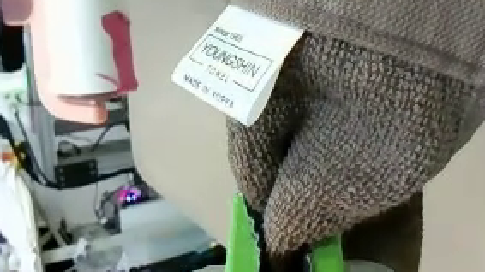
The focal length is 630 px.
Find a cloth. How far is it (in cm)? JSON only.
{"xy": [425, 7], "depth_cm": 10.9}
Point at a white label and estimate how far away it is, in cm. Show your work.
Position in the image: (232, 67)
Endpoints: (211, 103), (261, 15)
Size in the image = √((261 - 211)² + (103 - 15)²) = 101 px
Real size ≈ 2.0 cm
Depth = focal length · real size / size in the image = 630 · 2.0 / 101 = 12.5 cm
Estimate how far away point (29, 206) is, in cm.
203.2
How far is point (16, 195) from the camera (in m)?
2.047
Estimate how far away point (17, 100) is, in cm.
192.9
